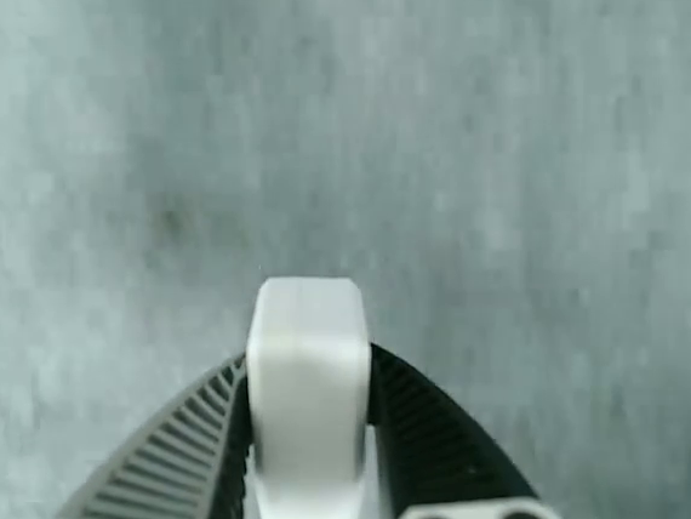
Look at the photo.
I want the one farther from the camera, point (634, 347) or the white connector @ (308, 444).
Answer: point (634, 347)
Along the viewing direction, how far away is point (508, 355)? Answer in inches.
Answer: 6.2
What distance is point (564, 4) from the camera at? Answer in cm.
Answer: 13.5
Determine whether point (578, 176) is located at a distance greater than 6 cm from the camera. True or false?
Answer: True.
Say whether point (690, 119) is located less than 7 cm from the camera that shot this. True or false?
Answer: False.
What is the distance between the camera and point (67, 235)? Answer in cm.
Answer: 17.8
